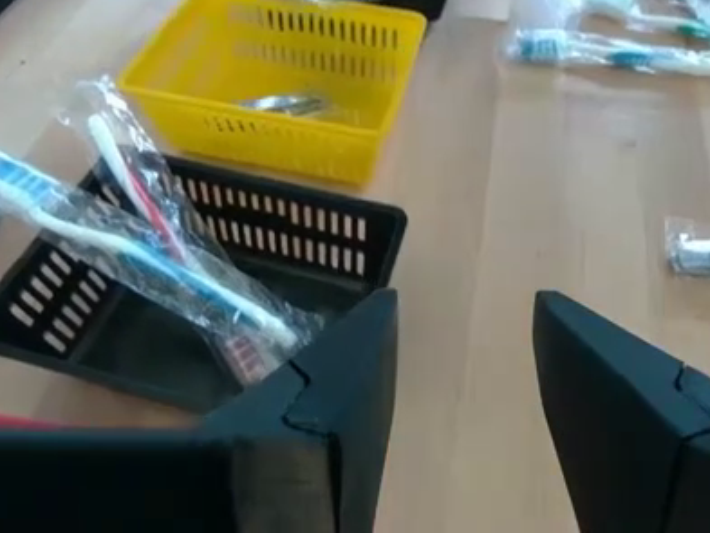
| gripper line-up move for the yellow basket at pixel 246,46 | Left 123 mm, up 27 mm. |
| the black basket at pixel 309,241 lateral offset from jaws | Left 62 mm. |
| the yellow basket at pixel 246,46 ahead of fingertips along the tool axis | 318 mm. |
